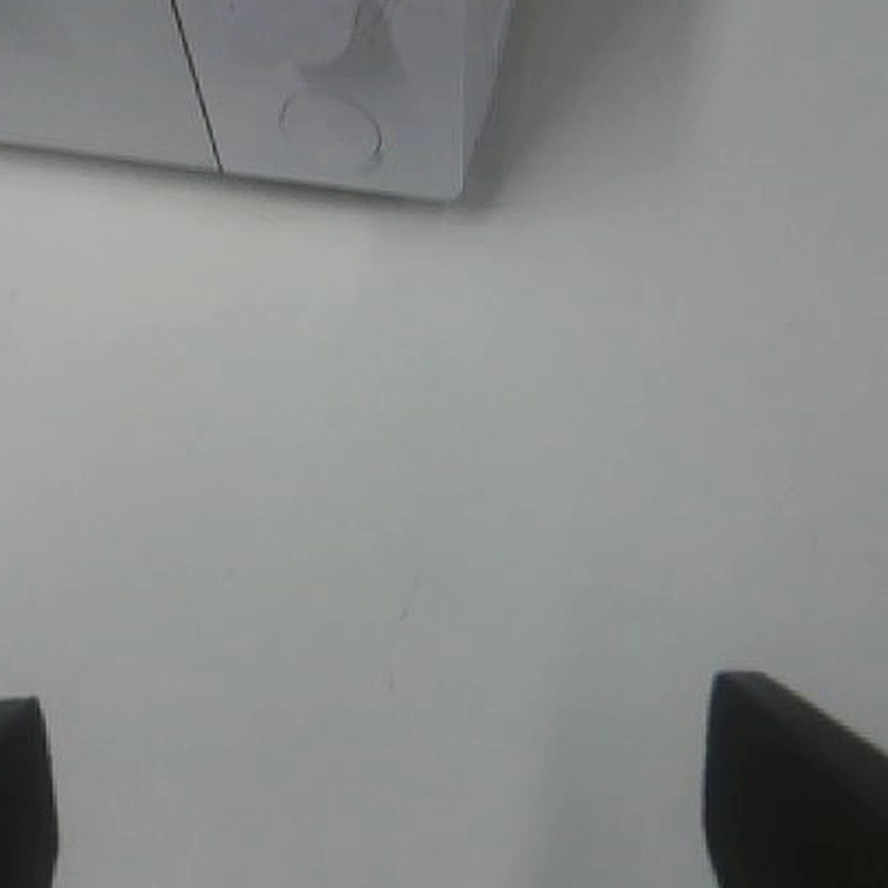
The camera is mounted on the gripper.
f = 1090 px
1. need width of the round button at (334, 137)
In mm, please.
approximately 35 mm
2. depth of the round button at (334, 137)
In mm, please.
approximately 382 mm
